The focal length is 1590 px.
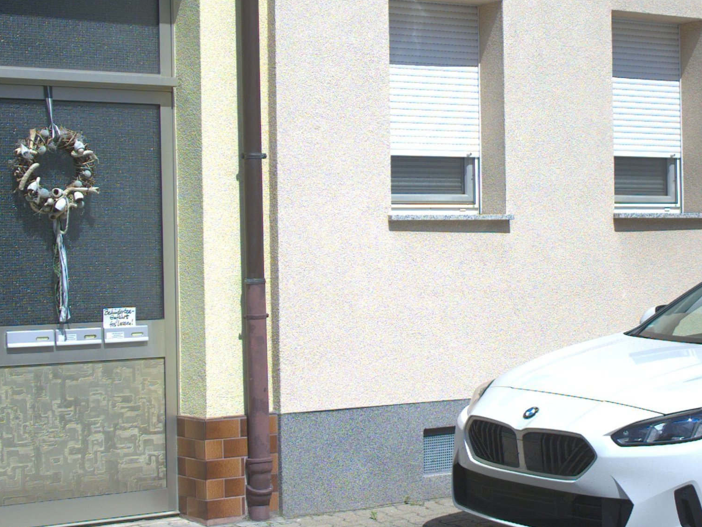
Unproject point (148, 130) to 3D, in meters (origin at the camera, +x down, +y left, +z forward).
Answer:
(-0.71, 1.09, 8.57)

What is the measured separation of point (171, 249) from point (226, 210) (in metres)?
0.39

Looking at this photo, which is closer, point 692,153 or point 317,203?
point 317,203

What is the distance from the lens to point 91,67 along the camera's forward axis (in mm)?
8323

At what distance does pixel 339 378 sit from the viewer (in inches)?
344

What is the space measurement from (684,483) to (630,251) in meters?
3.26

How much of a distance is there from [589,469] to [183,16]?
131 inches

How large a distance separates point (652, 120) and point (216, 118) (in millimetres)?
3312

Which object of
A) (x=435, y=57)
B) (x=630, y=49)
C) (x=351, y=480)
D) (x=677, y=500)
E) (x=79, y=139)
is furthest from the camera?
(x=630, y=49)

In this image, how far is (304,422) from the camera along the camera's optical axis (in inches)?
338

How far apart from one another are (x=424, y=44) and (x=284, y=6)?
45.5 inches

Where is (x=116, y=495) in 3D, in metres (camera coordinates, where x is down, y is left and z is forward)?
(1.21, 1.24, 8.42)

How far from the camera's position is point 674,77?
34.5ft

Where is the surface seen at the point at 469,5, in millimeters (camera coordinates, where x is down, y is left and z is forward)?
(-1497, -695, 9316)

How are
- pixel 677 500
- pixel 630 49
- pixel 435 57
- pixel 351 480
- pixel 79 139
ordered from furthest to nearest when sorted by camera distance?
pixel 630 49
pixel 435 57
pixel 351 480
pixel 79 139
pixel 677 500

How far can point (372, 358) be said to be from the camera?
889 centimetres

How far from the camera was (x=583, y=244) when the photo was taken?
971 centimetres

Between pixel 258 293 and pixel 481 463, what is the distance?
157 centimetres

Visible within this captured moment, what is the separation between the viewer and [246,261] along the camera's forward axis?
8.52 meters

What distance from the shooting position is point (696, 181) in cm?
1058

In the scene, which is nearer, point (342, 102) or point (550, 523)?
point (550, 523)

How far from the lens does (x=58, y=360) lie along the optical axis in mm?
8238
